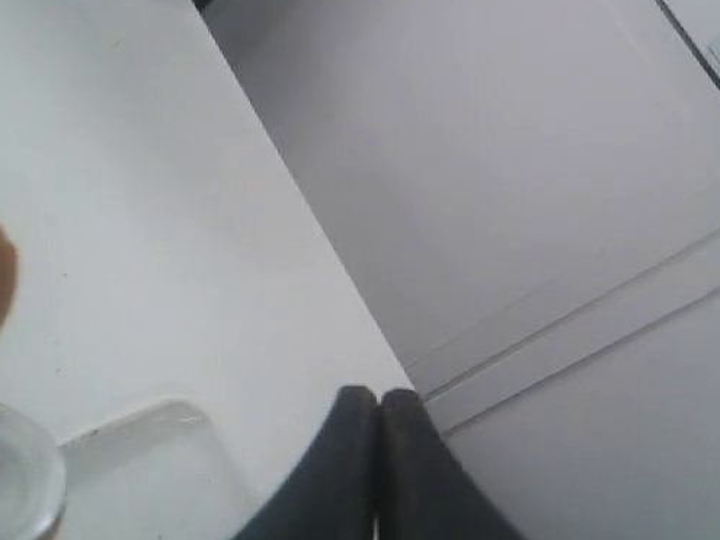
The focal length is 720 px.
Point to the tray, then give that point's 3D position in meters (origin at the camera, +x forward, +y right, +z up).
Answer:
(156,467), at (0.442, -0.123, -0.119)

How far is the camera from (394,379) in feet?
2.22

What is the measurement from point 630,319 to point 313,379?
1.688ft

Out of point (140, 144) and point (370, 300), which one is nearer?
point (140, 144)

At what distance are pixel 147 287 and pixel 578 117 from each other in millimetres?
644

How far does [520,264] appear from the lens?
0.99 metres

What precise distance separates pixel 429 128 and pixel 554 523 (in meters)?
0.58

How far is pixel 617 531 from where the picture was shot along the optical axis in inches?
37.39

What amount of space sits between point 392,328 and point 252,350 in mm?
577

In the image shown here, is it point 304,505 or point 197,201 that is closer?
point 304,505

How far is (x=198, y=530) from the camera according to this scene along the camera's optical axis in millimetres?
440

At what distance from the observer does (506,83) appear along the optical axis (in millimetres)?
978

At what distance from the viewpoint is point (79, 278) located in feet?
1.56

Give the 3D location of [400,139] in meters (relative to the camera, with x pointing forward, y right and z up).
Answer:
(1.069, 0.061, 0.197)

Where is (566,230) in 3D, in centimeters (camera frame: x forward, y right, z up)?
(95.7, 27.8, 5.3)

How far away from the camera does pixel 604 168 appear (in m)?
0.93

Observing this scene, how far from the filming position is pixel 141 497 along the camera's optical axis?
1.395 ft

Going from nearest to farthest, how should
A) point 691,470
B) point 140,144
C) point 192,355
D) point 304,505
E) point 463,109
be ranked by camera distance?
point 304,505
point 192,355
point 140,144
point 691,470
point 463,109
